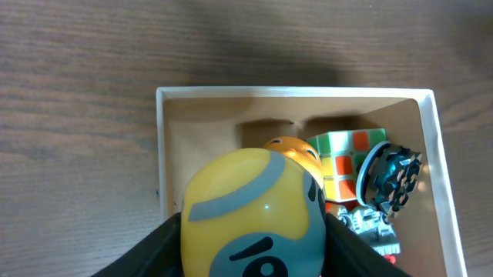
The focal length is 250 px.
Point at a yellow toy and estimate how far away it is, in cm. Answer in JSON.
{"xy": [254, 211], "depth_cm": 7.5}
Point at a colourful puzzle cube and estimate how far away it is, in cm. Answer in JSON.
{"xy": [343, 146], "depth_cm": 20.5}
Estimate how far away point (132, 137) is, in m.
0.217
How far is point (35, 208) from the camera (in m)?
0.192
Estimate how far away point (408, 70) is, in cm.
31.0
